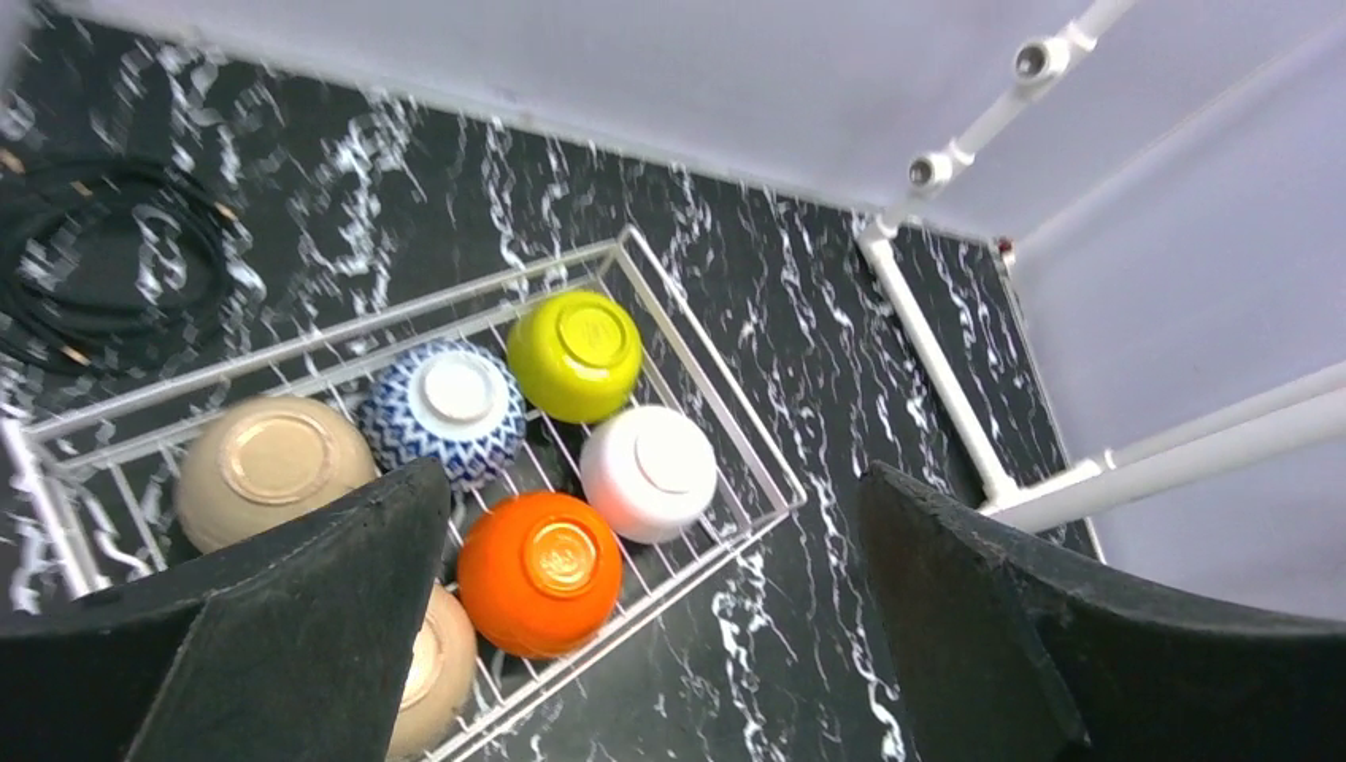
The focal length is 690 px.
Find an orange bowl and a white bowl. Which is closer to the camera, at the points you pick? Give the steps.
Orange bowl: pixel (540, 559), depth ≈ 43.8 cm
White bowl: pixel (646, 459), depth ≈ 50.6 cm
Comparison: 43.8 < 50.6
Closer: orange bowl
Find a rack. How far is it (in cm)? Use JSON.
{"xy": [96, 456], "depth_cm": 43.5}
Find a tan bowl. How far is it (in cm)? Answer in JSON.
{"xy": [278, 459], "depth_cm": 39.2}
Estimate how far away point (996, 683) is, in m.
0.09
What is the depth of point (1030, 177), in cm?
92.7
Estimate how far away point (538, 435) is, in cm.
58.2
